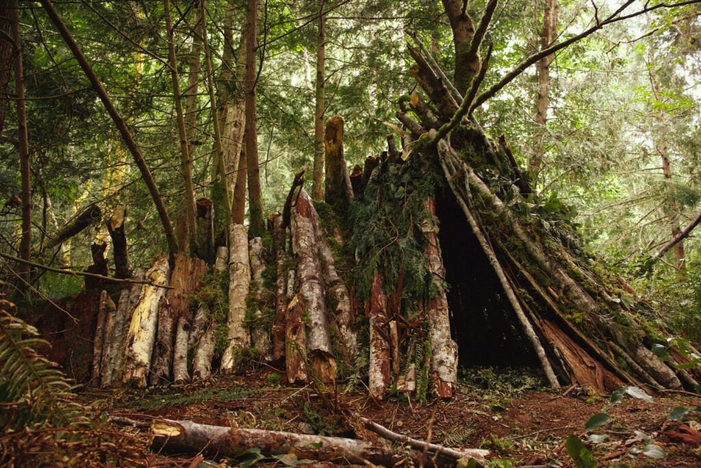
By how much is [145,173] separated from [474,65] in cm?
518

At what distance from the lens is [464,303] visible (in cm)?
537

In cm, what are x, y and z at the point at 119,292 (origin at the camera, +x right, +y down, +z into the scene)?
(-299, 76, 547)

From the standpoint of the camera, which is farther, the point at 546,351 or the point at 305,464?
the point at 546,351

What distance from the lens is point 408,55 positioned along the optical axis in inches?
384

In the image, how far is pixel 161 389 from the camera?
4082 millimetres

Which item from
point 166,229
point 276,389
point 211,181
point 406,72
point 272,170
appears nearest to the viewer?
point 276,389

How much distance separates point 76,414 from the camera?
63.0 inches

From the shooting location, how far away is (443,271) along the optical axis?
15.4 ft

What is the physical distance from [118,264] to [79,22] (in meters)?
5.73

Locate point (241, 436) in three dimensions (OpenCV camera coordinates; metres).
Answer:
(-0.70, 1.30, 2.72)

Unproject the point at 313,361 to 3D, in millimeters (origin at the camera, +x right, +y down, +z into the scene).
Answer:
(-350, 1216, 4031)

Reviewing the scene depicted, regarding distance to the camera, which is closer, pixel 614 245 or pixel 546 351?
pixel 546 351

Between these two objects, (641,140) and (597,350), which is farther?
(641,140)

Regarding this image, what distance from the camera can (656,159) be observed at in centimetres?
1156

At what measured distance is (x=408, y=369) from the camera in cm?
386

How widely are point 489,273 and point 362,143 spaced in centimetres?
557

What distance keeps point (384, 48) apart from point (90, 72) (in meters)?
6.67

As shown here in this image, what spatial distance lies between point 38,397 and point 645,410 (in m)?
3.52

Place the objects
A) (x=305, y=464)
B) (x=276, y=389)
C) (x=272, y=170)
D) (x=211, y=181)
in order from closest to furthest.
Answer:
(x=305, y=464), (x=276, y=389), (x=211, y=181), (x=272, y=170)

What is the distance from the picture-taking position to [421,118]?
601 centimetres

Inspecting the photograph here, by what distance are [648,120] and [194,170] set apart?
37.7 ft

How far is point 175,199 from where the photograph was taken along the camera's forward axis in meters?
8.52
